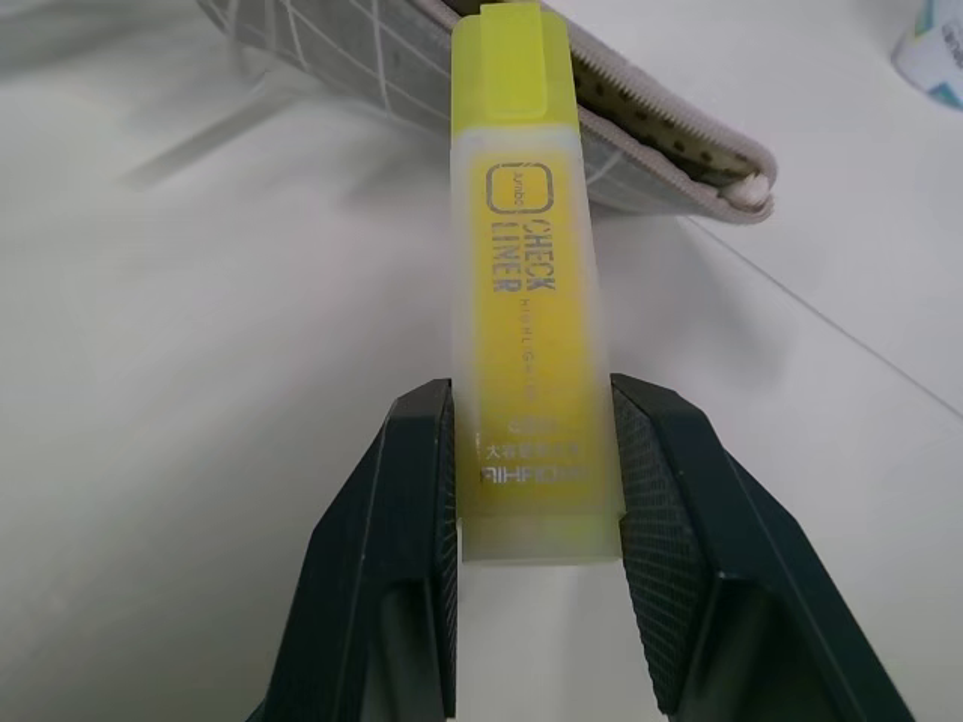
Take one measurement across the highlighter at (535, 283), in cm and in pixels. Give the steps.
Physical size ~ 2.2 cm
Edge pixels: (461, 289), (596, 279)
Size in the image = sqrt((596 - 461)**2 + (289 - 279)**2) = 135 px
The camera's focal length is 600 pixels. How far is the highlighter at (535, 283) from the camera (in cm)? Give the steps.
Depth = focal length * physical size / size in the image = 600 * 2.2 / 135 = 9.8 cm
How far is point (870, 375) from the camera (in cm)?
24.5
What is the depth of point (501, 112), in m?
0.111
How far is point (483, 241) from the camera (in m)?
0.099
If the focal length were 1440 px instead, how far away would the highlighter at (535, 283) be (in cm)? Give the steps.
Depth = focal length * physical size / size in the image = 1440 * 2.2 / 135 = 23.5 cm
